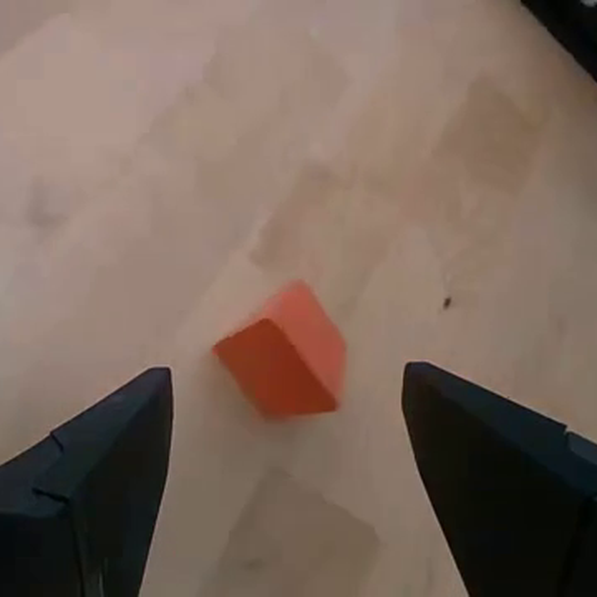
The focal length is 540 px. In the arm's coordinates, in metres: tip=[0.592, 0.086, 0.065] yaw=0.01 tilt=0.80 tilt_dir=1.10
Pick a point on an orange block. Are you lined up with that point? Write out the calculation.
Orange block: at (282, 355)
Spot straight below the gripper: (186, 426)
Gap right in the image: about 0.015 m
Gap up in the image: about 0.017 m
Image right, in the arm's axes = (cos(yaw), sin(yaw)) = (cos(0.01), sin(0.01)) = (1.000, 0.010)
Image up, in the arm's axes = (-sin(yaw), cos(yaw)) = (-0.010, 1.000)
Move = gap right * image right + gap up * image up = 0.015 * (1.000, 0.010) + 0.017 * (-0.010, 1.000) = (0.015, 0.017) m
Target = tip + move = (0.592, 0.086) + (0.015, 0.017) = (0.607, 0.103) m
Length of the move = sqrt(0.015^2 + 0.017^2) = 0.023 m
Lined up (within 0.02 m)? 0.023 >= 0.02, so no
